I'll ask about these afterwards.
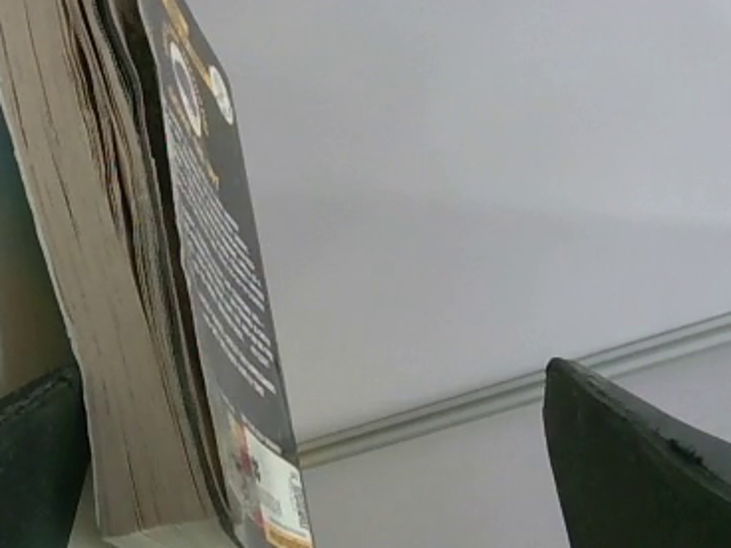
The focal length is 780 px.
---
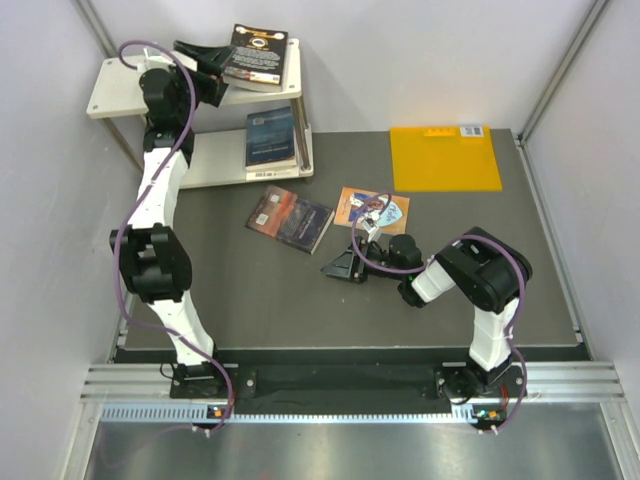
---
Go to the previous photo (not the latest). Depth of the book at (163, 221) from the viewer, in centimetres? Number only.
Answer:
15.8
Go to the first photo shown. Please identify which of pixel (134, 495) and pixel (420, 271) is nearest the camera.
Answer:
pixel (134, 495)
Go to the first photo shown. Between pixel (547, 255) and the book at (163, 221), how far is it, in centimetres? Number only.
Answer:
51.3
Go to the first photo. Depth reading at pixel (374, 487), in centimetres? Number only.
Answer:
99.5
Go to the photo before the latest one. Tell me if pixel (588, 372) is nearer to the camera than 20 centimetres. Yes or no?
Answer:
Yes
